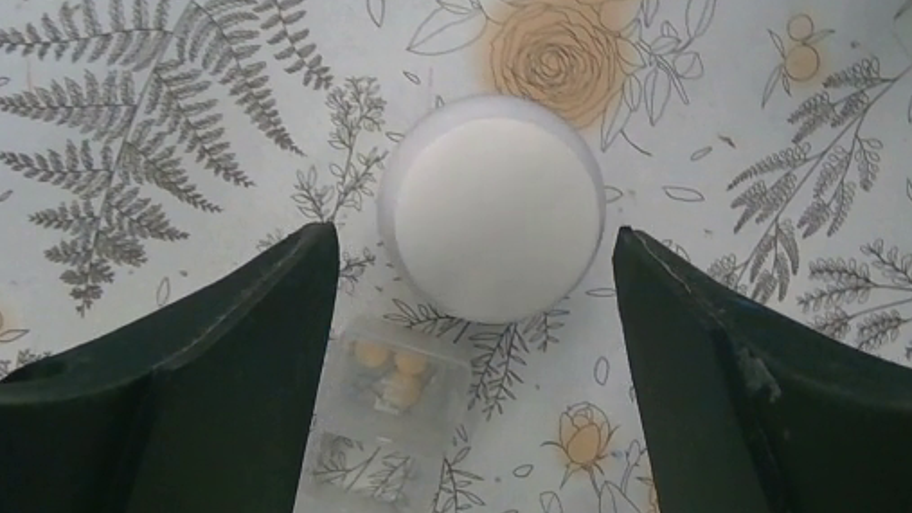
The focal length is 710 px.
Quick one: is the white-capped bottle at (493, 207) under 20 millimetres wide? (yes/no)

No

